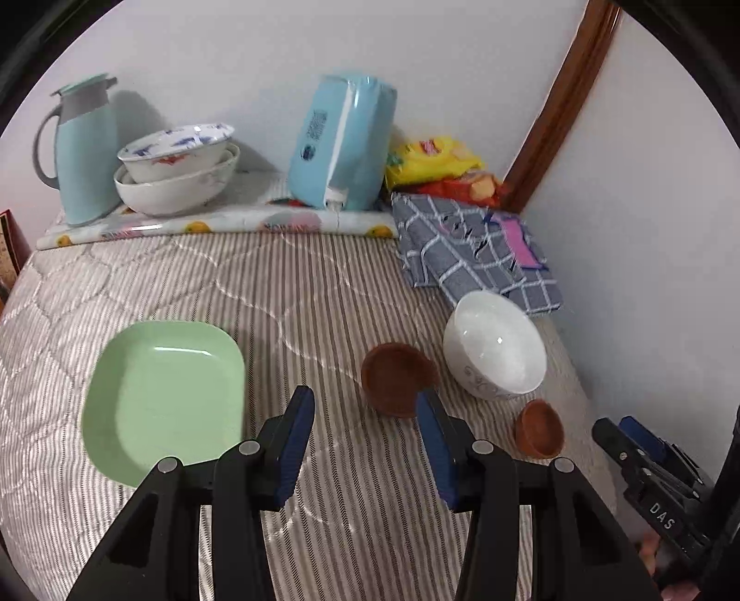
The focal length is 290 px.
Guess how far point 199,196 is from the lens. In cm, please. Point 199,196 sits about 28.7 cm away.
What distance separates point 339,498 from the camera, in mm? It's about 193 mm away.
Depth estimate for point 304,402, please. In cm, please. 10.7 cm.
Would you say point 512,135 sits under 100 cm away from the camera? yep
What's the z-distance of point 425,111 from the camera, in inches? Around 16.0 in.
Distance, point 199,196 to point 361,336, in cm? I get 26.7 cm.
